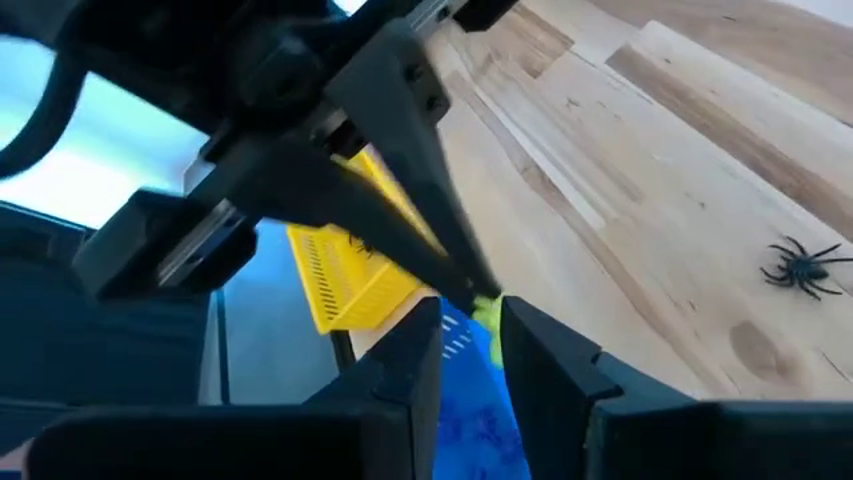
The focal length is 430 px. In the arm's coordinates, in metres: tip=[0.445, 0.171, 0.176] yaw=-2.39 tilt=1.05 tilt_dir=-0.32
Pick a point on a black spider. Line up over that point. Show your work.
Black spider: at (804, 271)
Going straight down, the gripper lands at: (670, 401)
Offset right in the picture ~ 0.075 m
Offset up in the picture ~ 0.054 m
Picture right, in the arm's axes = (cos(yaw), sin(yaw)) = (cos(-2.39), sin(-2.39)) = (-0.731, -0.683)
Picture up, in the arm's axes = (-sin(yaw), cos(yaw)) = (0.683, -0.731)
Move = offset right * picture right + offset up * picture up = 0.075 * (-0.731, -0.683) + 0.054 * (0.683, -0.731) = (-0.018, -0.091) m
Target = tip + move = (0.445, 0.171) + (-0.018, -0.091) = (0.427, 0.080) m
Length of the move = sqrt((-0.018)**2 + (-0.091)**2) = 0.093 m
Lined up to begin with (within 0.02 m)? 0.093 >= 0.02, so no
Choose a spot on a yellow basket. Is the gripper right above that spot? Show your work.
Yellow basket: at (351, 311)
Going straight down, the gripper lands at: (670, 401)
Offset right in the picture ~ -0.196 m
Offset up in the picture ~ 0.077 m
Picture right, in the arm's axes = (cos(yaw), sin(yaw)) = (cos(-2.39), sin(-2.39)) = (-0.731, -0.683)
Picture up, in the arm's axes = (-sin(yaw), cos(yaw)) = (0.683, -0.731)
Move = offset right * picture right + offset up * picture up = -0.196 * (-0.731, -0.683) + 0.077 * (0.683, -0.731) = (0.196, 0.078) m
Target = tip + move = (0.445, 0.171) + (0.196, 0.078) = (0.641, 0.249) m
Length of the move = sqrt(0.196**2 + 0.078**2) = 0.211 m
Lined up (within 0.02 m)? 0.211 >= 0.02, so no
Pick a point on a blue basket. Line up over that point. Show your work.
Blue basket: at (477, 452)
Going straight down, the gripper lands at: (670, 401)
Offset right in the picture ~ -0.122 m
Offset up in the picture ~ -0.021 m
Picture right, in the arm's axes = (cos(yaw), sin(yaw)) = (cos(-2.39), sin(-2.39)) = (-0.731, -0.683)
Picture up, in the arm's axes = (-sin(yaw), cos(yaw)) = (0.683, -0.731)
Move = offset right * picture right + offset up * picture up = -0.122 * (-0.731, -0.683) + (-0.021) * (0.683, -0.731) = (0.075, 0.099) m
Target = tip + move = (0.445, 0.171) + (0.075, 0.099) = (0.520, 0.270) m
Length of the move = sqrt(0.075**2 + 0.099**2) = 0.124 m
Lined up to begin with (within 0.02 m)? 0.124 >= 0.02, so no
